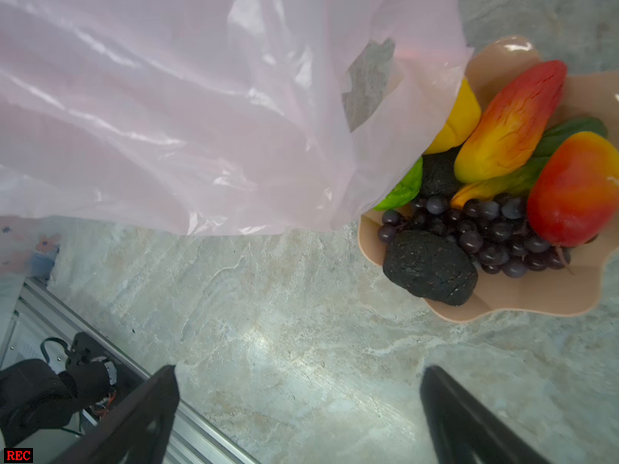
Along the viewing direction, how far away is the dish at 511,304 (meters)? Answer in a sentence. The camera sees the dish at 511,304 at a depth of 0.246 metres.
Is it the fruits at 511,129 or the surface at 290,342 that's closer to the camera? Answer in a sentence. In the depth comparison of the fruits at 511,129 and the surface at 290,342, the closer one is the fruits at 511,129.
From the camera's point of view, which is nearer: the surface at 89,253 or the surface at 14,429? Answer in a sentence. Of the surface at 89,253 and the surface at 14,429, the camera is closer to the surface at 14,429.
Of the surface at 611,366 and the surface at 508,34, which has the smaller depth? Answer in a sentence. When the surface at 611,366 and the surface at 508,34 are compared by distance to the camera, the closer is the surface at 611,366.
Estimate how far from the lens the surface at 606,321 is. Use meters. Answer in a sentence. The distance from the camera to the surface at 606,321 is 0.265 metres.
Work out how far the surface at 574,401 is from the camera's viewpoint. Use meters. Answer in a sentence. The range from the camera to the surface at 574,401 is 0.266 metres.
